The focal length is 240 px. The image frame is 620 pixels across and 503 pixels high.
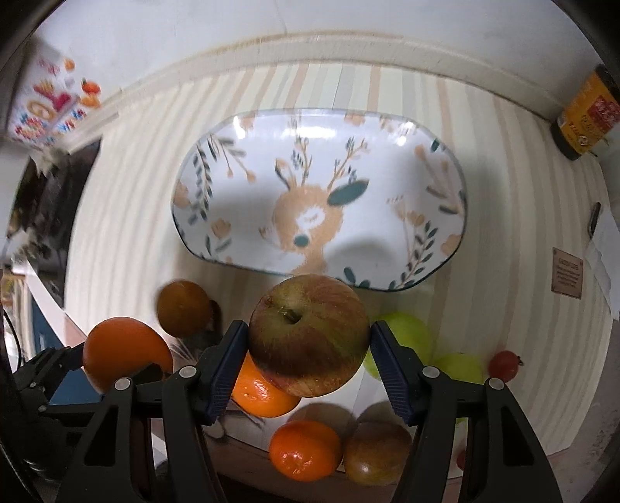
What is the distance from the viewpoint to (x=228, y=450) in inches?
8.00

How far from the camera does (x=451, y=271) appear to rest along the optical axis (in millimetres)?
179

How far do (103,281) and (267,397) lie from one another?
330 millimetres

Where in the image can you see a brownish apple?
(376, 451)

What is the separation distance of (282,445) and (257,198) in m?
0.216

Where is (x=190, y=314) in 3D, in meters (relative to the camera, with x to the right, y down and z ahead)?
(-0.105, 0.046, 0.190)

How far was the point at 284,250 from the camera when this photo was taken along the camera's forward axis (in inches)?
8.35

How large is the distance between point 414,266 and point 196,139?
0.293 m

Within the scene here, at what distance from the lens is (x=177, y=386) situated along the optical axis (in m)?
0.062

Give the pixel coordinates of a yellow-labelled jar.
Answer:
[589, 116]

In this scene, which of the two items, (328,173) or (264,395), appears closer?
(264,395)

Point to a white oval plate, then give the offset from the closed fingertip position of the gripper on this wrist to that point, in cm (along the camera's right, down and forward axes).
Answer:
(388,136), offset (7.3, -15.5, 6.2)

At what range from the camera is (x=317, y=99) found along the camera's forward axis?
225 millimetres

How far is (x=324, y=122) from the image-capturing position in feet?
0.693

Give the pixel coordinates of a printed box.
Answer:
(43, 105)

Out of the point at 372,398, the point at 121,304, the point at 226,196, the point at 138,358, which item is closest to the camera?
the point at 138,358

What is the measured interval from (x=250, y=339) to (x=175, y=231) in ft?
0.668

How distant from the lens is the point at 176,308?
184 millimetres

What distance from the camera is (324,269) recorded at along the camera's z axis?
20.2cm

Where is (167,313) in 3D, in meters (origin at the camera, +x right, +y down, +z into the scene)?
(-0.124, 0.044, 0.181)

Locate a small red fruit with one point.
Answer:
[504, 366]

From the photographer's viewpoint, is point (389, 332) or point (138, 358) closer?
point (389, 332)

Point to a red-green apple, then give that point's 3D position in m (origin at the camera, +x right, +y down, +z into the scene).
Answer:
(310,335), at (0.001, 0.028, 0.090)
